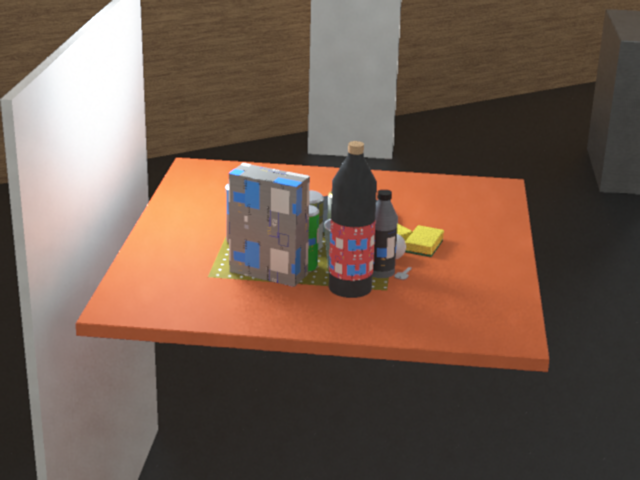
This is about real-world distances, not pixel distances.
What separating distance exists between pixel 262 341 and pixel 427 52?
12.922ft

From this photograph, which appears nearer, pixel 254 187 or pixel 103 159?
pixel 254 187

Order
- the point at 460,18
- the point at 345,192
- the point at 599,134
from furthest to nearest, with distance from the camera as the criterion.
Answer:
the point at 460,18
the point at 599,134
the point at 345,192

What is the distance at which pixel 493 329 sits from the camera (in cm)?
220.2

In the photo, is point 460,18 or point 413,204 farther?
point 460,18

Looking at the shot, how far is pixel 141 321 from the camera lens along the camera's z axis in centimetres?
219.6

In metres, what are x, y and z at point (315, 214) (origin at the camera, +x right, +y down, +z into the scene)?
(-0.009, -0.052, 2.347)

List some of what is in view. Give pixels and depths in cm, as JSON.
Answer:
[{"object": "bottle", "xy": [385, 236], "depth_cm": 234.3}, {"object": "box", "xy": [268, 224], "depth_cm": 230.6}]

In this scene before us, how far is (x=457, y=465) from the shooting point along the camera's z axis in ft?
10.608

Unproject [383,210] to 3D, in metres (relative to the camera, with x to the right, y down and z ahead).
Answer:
(0.128, -0.060, 2.330)

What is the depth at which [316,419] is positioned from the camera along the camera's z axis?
3421mm

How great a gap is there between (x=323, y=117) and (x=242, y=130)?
0.430m

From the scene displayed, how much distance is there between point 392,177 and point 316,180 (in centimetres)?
19.3

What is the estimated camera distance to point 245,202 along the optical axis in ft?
7.574

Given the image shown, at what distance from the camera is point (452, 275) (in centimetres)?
240.4

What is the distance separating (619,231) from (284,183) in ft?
9.046

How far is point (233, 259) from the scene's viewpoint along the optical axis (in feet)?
7.794

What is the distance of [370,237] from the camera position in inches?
89.11
